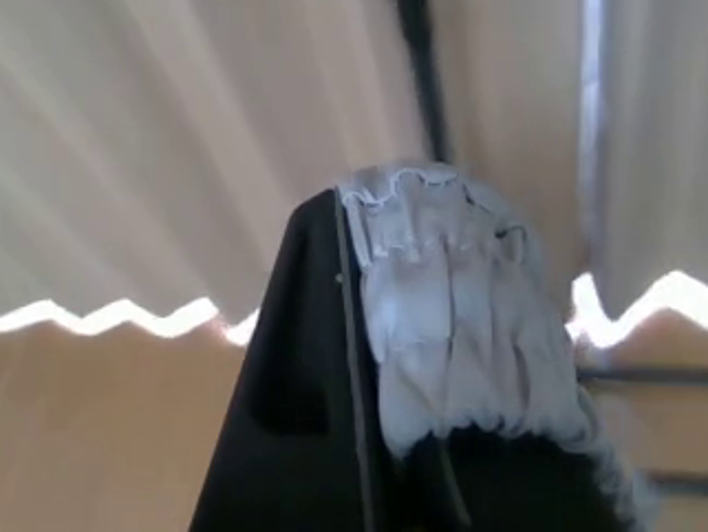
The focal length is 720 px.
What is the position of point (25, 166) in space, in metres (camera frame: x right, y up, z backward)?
(-0.474, 0.144, -1.005)

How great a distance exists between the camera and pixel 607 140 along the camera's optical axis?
842mm

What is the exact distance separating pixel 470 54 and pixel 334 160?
22.8 centimetres

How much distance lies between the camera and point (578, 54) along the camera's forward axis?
736 millimetres

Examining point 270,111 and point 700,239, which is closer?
point 270,111

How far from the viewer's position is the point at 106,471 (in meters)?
1.26

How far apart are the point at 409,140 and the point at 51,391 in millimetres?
911

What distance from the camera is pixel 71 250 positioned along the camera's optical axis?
1.20 m

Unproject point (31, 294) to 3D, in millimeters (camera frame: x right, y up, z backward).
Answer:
(-629, -54, -1371)

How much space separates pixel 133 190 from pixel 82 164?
7.9 cm

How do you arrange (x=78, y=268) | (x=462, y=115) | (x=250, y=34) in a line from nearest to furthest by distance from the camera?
(x=250, y=34) → (x=462, y=115) → (x=78, y=268)

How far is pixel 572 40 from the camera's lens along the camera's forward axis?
72.3cm

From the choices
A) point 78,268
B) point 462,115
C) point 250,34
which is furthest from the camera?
point 78,268

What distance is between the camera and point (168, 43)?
0.77m

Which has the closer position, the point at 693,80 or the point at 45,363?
the point at 693,80

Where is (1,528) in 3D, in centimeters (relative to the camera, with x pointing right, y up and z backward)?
(-62.3, -46.2, -124.4)

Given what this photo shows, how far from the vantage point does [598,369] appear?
3.747 ft

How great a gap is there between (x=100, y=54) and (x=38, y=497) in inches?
33.02

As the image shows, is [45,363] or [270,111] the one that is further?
[45,363]

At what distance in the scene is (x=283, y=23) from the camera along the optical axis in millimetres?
741

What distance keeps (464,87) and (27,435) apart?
103.8 cm

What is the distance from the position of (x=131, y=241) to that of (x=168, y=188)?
171mm

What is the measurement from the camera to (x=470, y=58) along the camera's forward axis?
805 mm
